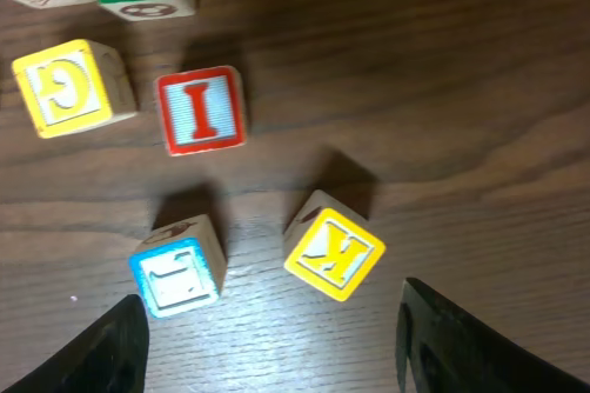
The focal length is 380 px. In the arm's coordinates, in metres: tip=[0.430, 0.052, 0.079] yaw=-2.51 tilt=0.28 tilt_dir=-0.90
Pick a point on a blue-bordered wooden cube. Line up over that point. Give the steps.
Blue-bordered wooden cube: pixel (179, 267)
Going straight down, the gripper lands at: (264, 225)
Gap right in the picture ≈ -0.034 m
Gap up in the picture ≈ -0.010 m
Picture right, in the arm's axes = (cos(yaw), sin(yaw)) = (cos(-2.51), sin(-2.51)) = (-0.807, -0.590)
Picture up, in the arm's axes = (-sin(yaw), cos(yaw)) = (0.590, -0.807)
Move = gap right × picture right + gap up × picture up = -0.034 × (-0.807, -0.590) + (-0.010) × (0.590, -0.807) = (0.022, 0.028) m
Goal = tip + move = (0.430, 0.052) + (0.022, 0.028) = (0.452, 0.080) m
Distance to move = √(0.022² + 0.028²) = 0.036 m
Lined up before moving (within 0.02 m)? 0.036 ≥ 0.02, so no
